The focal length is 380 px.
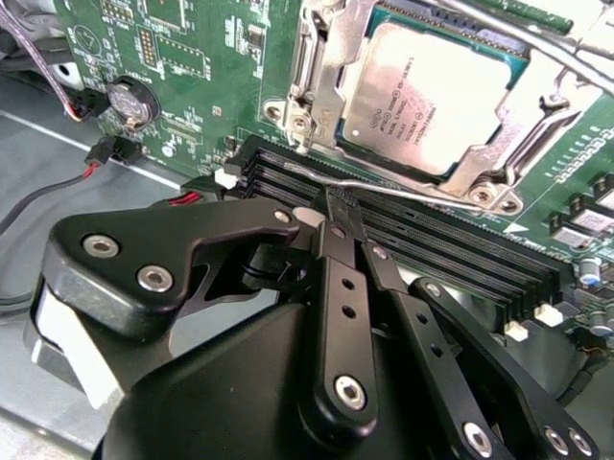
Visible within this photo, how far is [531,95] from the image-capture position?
102 mm

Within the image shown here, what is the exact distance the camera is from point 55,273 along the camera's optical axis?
0.07m

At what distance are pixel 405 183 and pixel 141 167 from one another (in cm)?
13.9

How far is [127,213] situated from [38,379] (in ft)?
0.34

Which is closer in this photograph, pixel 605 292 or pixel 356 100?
pixel 356 100

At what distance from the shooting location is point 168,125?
176mm

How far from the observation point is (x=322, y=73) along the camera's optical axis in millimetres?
119

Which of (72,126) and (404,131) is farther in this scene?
(72,126)

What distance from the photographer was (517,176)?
0.404 feet

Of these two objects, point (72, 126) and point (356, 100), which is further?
point (72, 126)

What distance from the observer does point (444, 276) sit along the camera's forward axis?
17.6cm

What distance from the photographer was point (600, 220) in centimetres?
12.2

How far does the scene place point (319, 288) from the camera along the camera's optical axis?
89 millimetres

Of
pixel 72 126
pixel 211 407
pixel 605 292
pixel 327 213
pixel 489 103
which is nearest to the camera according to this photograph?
pixel 211 407

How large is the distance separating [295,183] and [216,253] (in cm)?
7.8

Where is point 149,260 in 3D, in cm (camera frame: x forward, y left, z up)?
(7.4, 3.1, -0.6)

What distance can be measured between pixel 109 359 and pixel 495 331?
0.18 meters

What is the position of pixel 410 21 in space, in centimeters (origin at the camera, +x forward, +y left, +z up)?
(10.1, -2.8, 5.5)

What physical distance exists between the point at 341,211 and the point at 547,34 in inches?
3.04

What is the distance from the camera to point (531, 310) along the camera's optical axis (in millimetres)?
155

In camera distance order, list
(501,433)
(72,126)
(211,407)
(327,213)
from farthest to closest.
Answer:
(72,126) > (327,213) > (501,433) > (211,407)

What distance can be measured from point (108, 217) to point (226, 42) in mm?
83

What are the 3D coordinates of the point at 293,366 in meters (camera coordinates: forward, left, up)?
(0.071, 0.002, -0.026)
